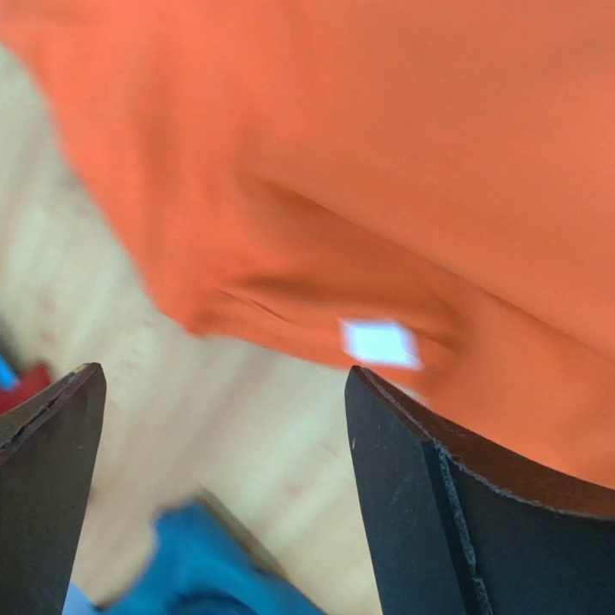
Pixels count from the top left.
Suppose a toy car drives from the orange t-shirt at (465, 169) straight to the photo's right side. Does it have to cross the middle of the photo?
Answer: no
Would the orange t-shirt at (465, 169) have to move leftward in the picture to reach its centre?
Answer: yes
